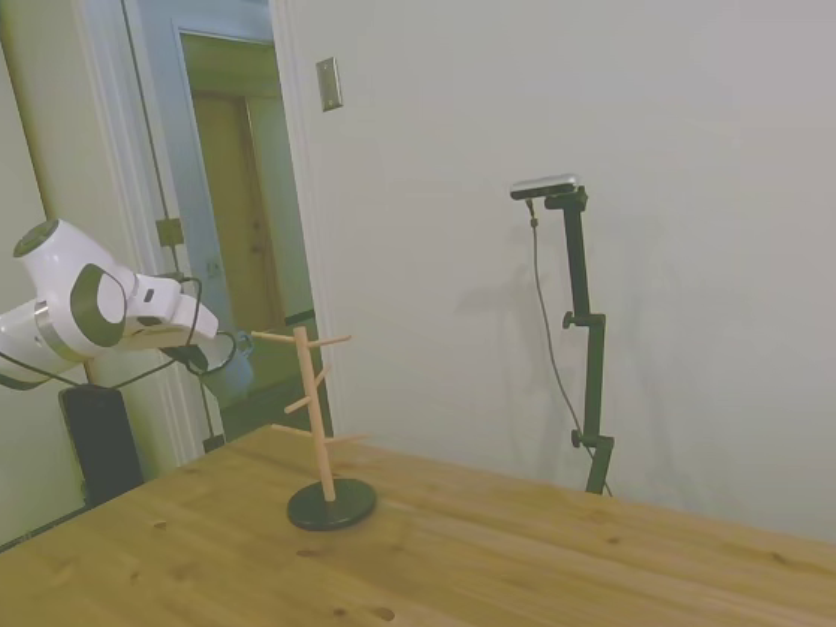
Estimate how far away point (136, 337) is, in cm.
88.8
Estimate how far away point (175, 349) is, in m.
0.922
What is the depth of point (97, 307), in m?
0.690
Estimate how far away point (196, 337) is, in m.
0.859
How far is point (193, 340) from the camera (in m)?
0.869
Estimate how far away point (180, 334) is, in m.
0.858
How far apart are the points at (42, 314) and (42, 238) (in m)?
0.094
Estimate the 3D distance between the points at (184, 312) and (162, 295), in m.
0.037
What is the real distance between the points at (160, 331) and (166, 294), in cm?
7.9
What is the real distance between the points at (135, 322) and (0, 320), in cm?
16.0
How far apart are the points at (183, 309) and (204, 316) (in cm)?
3.5
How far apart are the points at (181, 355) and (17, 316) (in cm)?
27.3
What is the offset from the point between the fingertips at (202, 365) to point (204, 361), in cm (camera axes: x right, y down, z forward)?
0.6, -0.8, -1.2
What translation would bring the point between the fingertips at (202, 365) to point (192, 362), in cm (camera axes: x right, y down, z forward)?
-0.9, -0.5, -3.0
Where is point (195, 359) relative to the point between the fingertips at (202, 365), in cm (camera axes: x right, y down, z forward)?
-0.2, -1.0, -3.9
